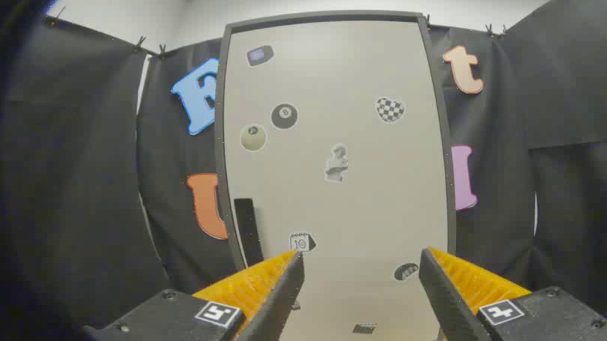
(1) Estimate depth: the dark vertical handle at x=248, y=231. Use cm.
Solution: Around 40.9 cm.
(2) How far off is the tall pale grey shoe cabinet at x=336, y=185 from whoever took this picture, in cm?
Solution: Around 40.9 cm.
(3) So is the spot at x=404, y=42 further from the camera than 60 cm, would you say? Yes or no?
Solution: No.
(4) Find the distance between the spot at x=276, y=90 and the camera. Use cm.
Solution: Around 41.5 cm.
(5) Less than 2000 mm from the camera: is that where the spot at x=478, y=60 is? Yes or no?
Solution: Yes.
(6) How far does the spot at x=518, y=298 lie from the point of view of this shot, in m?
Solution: Around 0.055 m.
